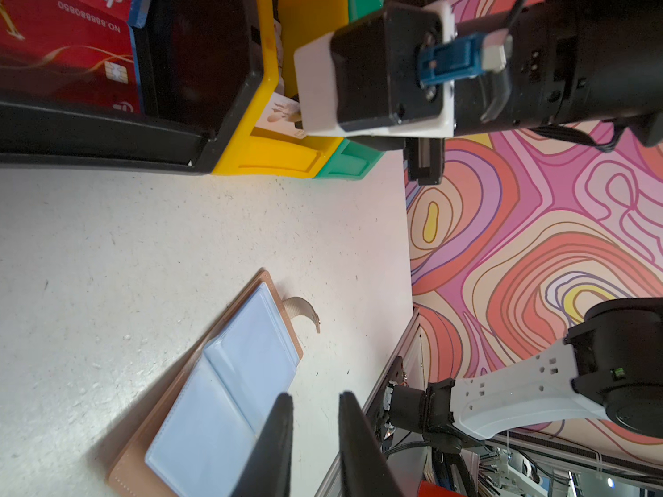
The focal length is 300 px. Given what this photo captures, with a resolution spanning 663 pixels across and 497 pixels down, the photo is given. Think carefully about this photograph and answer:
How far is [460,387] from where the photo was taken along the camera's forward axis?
0.45 meters

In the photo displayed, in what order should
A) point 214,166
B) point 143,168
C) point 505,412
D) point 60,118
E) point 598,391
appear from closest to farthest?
point 60,118 → point 143,168 → point 214,166 → point 598,391 → point 505,412

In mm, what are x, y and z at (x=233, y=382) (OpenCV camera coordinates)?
(-72, 91, 218)

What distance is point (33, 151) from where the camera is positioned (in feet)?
0.34

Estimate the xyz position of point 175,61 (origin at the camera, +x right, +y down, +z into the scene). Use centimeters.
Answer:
(-8.9, -10.0, 16.4)

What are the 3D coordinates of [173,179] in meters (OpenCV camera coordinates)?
(-0.102, -0.042, 0.186)

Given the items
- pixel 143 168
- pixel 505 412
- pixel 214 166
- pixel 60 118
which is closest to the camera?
pixel 60 118

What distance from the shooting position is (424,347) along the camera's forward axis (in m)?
0.81

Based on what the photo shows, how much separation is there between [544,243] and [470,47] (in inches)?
26.17

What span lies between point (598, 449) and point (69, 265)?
95.6 cm

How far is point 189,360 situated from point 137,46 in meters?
0.18

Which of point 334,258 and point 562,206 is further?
point 562,206

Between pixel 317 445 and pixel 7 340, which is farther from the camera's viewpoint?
pixel 317 445

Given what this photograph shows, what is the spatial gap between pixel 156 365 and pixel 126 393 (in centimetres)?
1.9

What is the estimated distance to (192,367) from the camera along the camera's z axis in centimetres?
19.4

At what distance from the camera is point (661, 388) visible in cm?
26.2

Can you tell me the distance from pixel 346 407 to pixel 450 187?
27.72 inches

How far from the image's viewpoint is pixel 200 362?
0.20 m

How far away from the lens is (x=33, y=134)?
0.331ft

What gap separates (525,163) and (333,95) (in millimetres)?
659

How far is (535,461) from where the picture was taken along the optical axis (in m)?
0.72

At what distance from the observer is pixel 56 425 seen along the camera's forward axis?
0.13 m
